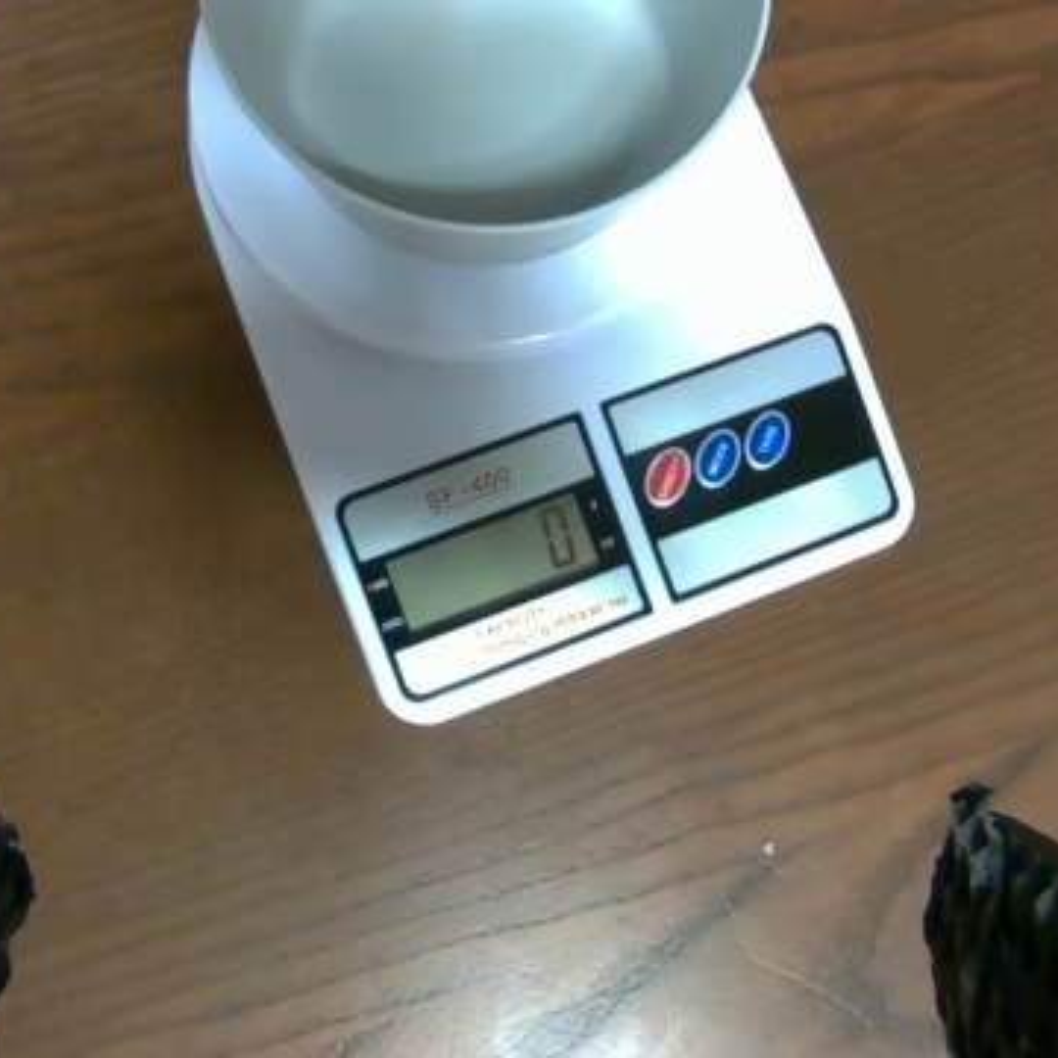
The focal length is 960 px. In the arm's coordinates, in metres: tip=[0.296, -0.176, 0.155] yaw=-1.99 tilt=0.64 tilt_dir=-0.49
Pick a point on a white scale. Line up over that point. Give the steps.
White scale: at (589, 439)
Where the gripper would land: (445, 764)
Error right in the image ≈ 0.035 m
Error up in the image ≈ 0.083 m
Image right, in the arm's axes = (cos(yaw), sin(yaw)) = (cos(-1.99), sin(-1.99)) = (-0.407, -0.913)
Image up, in the arm's axes = (-sin(yaw), cos(yaw)) = (0.913, -0.407)
Move = error right × image right + error up × image up = 0.035 × (-0.407, -0.913) + 0.083 × (0.913, -0.407) = (0.062, -0.066) m
Target = tip + move = (0.296, -0.176) + (0.062, -0.066) = (0.358, -0.242) m
Length of the move = √(0.062² + (-0.066)²) = 0.091 m
Lined up before the move (within 0.02 m)? 0.091 ≥ 0.02, so no
